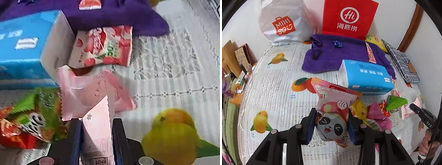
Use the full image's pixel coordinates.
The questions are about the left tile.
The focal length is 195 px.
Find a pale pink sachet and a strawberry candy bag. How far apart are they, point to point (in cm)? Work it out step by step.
Pale pink sachet: at (97, 144), depth ≈ 10.1 cm
Strawberry candy bag: at (101, 46), depth ≈ 22.4 cm
Offset in the image plane ≈ 7.0 cm
Depth offset = 22.4 - 10.1 = 12.3 cm
Straight-line distance = √(offset in the image plane² + depth offset²) = √(7.0² + 12.3²) = 14.2 cm
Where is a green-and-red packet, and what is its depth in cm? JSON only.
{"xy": [28, 118], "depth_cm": 14.8}
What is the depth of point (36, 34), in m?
0.21
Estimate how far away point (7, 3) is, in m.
0.42
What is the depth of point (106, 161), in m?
0.10
